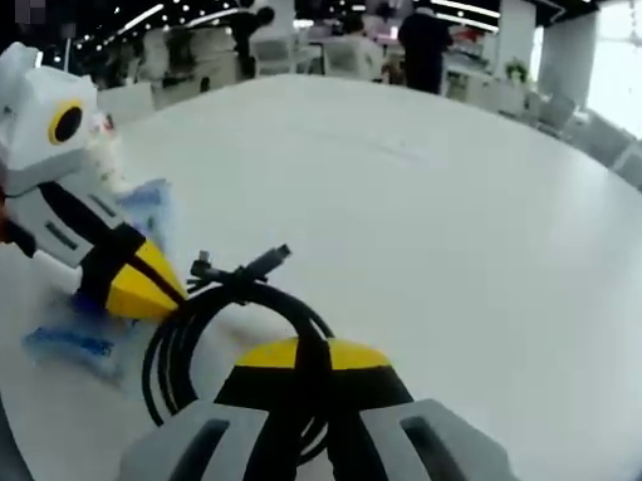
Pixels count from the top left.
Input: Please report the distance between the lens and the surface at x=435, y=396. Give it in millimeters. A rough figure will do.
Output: 129 mm
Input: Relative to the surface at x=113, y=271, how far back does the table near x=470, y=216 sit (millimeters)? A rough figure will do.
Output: 143 mm
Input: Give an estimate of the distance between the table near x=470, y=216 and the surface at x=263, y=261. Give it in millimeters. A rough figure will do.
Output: 228 mm
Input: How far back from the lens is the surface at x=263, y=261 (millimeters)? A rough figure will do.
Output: 143 mm
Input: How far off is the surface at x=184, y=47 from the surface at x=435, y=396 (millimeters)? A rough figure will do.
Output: 5612 mm
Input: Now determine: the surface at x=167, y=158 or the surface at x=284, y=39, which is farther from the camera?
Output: the surface at x=284, y=39
